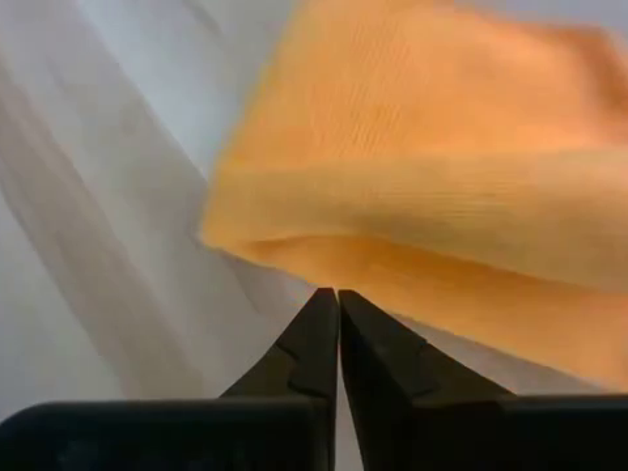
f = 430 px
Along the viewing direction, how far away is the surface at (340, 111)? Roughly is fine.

15 cm.

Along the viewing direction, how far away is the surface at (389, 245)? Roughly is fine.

14 cm.

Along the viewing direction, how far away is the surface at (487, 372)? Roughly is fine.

14 cm.

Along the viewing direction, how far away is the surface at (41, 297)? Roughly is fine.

17 cm.

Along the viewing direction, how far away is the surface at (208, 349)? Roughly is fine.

16 cm.

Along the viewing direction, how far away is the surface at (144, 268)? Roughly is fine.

17 cm.

